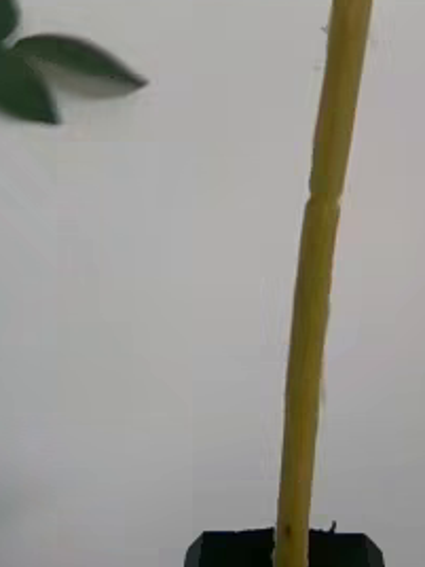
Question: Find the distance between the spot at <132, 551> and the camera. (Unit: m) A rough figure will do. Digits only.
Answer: 0.34

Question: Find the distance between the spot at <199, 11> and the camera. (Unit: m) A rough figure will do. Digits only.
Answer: 0.53

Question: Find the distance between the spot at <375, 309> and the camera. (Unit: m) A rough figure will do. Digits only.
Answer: 0.46

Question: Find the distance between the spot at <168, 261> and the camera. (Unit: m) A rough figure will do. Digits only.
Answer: 0.42

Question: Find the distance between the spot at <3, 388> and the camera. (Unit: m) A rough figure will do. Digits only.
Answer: 0.35

